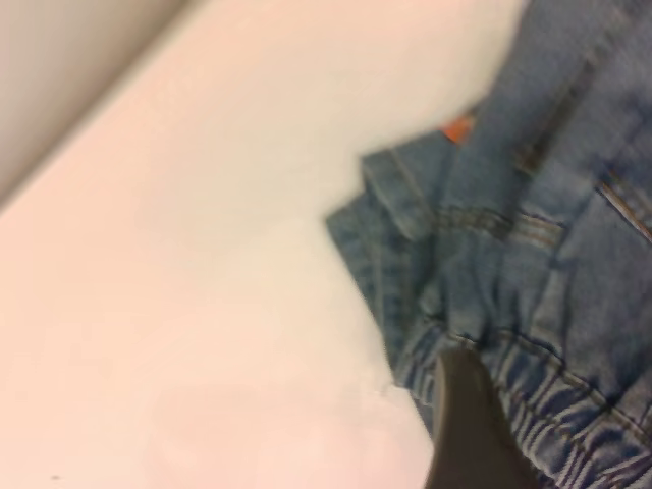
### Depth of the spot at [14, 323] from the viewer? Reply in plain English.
16.3in or so.

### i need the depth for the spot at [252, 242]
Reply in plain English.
Its depth is about 14.4in.

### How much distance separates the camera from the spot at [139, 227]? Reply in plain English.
I'd estimate 15.3in.

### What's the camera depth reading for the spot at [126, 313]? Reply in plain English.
It's about 15.3in away.

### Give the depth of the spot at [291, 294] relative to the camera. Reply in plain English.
Around 14.1in.

